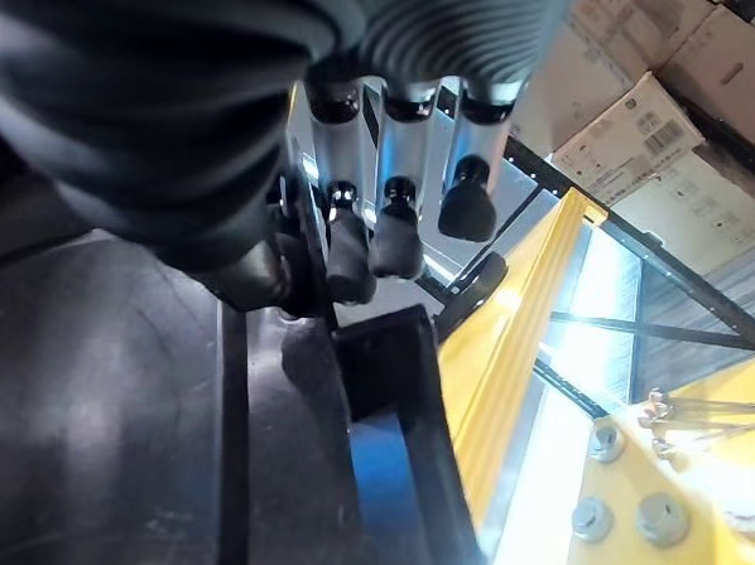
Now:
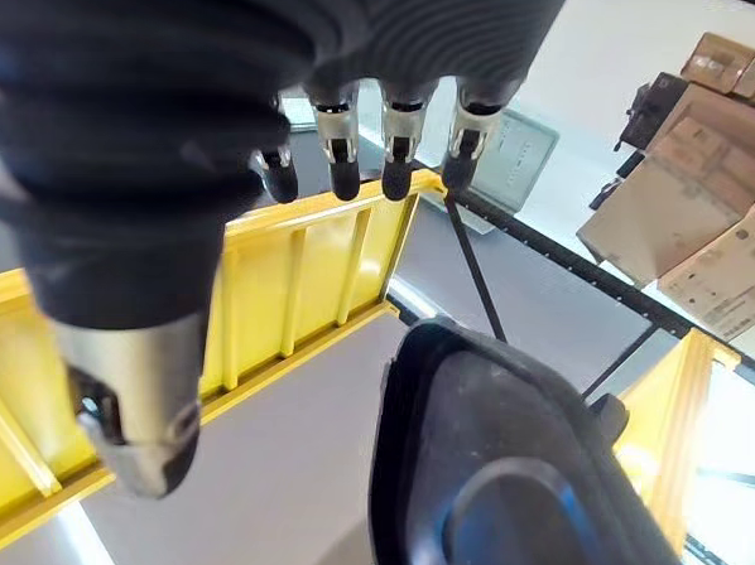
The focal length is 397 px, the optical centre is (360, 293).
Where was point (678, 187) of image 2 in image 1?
[582, 49]
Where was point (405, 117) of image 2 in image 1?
moved
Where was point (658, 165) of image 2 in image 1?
[565, 22]
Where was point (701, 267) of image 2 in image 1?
[591, 139]
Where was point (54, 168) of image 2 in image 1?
on the gripper
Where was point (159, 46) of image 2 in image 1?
on the gripper
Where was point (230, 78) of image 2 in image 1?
on the gripper
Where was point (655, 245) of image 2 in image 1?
[554, 115]
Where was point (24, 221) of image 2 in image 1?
on the gripper
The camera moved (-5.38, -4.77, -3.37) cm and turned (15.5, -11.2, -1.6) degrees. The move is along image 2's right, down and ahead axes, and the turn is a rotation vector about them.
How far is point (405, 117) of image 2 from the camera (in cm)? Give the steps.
In image 1: it moved, so can't triangulate
Estimated depth ≈ 13.4 cm
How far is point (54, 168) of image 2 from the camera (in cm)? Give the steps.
In image 1: it moves with the camera, so can't triangulate
Estimated depth ≈ 5.0 cm
